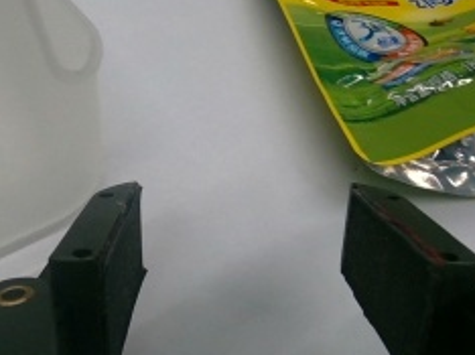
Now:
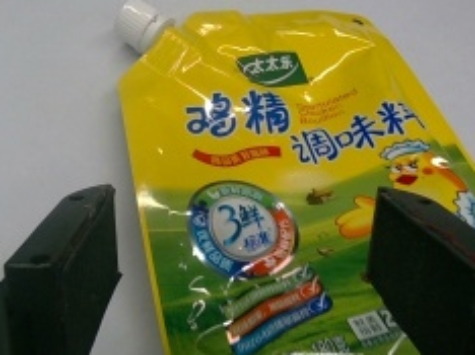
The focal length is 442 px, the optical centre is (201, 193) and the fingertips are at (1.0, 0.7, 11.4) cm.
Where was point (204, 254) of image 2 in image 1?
[343, 44]
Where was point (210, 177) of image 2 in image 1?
[339, 7]
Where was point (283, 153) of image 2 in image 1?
[401, 4]
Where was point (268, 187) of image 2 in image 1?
[393, 19]
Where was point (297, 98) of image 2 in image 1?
out of view
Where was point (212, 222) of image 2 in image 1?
[347, 26]
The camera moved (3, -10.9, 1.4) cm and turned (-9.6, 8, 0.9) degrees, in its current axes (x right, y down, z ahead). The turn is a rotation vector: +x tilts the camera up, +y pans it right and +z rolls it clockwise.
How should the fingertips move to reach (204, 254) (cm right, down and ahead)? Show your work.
In image 1: (343, 44)
Lens distortion: small
Without the rotation = (343, 44) rotated by (9.6, -8, -0.9) degrees = (282, -39)
Disparity in y = -39 - 254 = -293 px
Pixels from centre = -39 - 193 = -232 px
Depth = (focal length · move down - pixels from centre · move ahead) / disparity = (442 · (-10.9) - (-232) · 1.4) / (-293) = (-4817.8 - (-324.8)) / (-293) = -4493 / (-293) = 15.3 cm
Right of the camera = (x - centre x) · depth / focal length = (204 - 201) · 15.3 / 442 = 0.1 cm
Down from the camera = (y - centre y) · depth / focal length = (254 - 193) · 15.3 / 442 = 2.1 cm
Offset = (right, down, depth) - fingertips = (0.1, 2.1, 15.3) - (1.0, 0.7, 11.4) = (-0.9, 1.4, 3.9) cm
Would closing now pinch that exact spot? no
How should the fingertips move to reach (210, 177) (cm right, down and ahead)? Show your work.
In image 1: (339, 7)
Lens distortion: small
Without the rotation = (339, 7) rotated by (9.6, -8, -0.9) degrees = (279, -81)
Disparity in y = -81 - 177 = -258 px
Pixels from centre = -81 - 193 = -274 px
Depth = (focal length · move down - pixels from centre · move ahead) / disparity = (442 · (-10.9) - (-274) · 1.4) / (-258) = (-4817.8 - (-383.6)) / (-258) = -4434.2 / (-258) = 17.2 cm
Right of the camera = (x - centre x) · depth / focal length = (210 - 201) · 17.2 / 442 = 0.4 cm
Down from the camera = (y - centre y) · depth / focal length = (177 - 193) · 17.2 / 442 = -0.6 cm
Offset = (right, down, depth) - fingertips = (0.4, -0.6, 17.2) - (1.0, 0.7, 11.4) = (-0.6, -1.3, 5.8) cm
Would closing now pinch that exact spot? no
